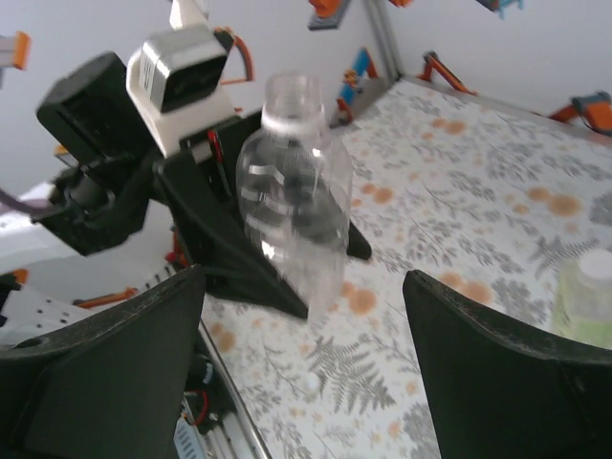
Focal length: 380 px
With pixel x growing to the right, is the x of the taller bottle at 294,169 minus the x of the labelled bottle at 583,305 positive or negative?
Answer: Negative.
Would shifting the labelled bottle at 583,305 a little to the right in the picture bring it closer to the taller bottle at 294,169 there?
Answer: No.
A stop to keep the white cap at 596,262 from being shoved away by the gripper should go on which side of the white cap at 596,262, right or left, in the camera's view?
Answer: Right.
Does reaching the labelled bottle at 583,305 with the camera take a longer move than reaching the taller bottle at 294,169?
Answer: Yes.
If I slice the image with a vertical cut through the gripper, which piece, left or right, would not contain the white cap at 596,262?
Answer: Left.
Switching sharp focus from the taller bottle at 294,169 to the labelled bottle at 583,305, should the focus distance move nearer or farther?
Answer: Farther.
